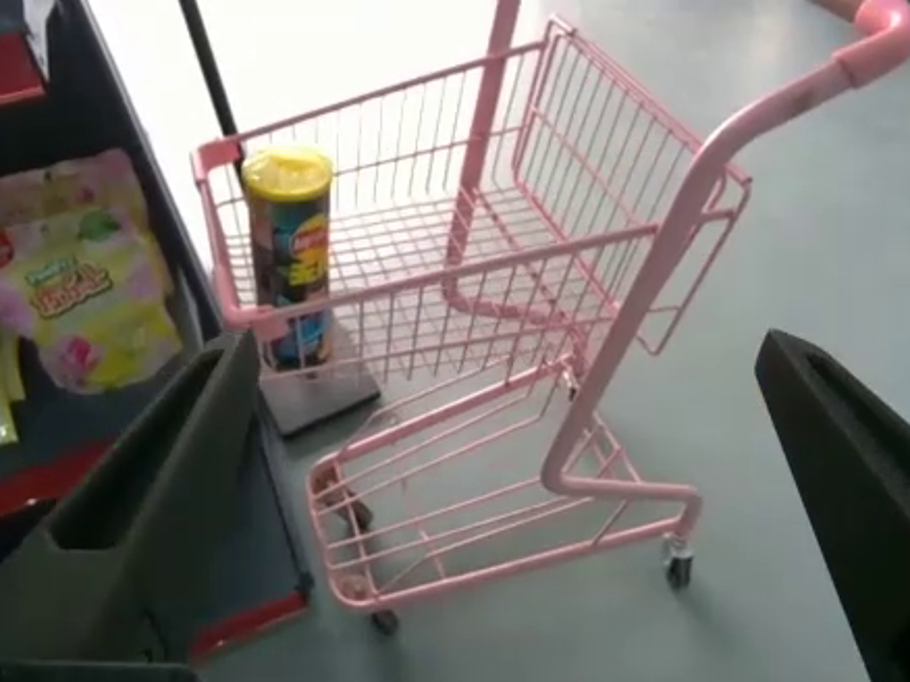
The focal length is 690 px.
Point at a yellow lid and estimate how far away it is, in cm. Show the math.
Pixel: (285, 169)
Endpoints: (242, 173), (331, 173)
Span in the image = 331 - 242 = 89 px
Actual span ≈ 6.8 cm
Depth = focal length * actual span / span in the image = 690 * 6.8 / 89 = 52.7 cm
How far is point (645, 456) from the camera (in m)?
1.332
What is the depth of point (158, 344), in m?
0.802
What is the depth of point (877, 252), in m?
1.709
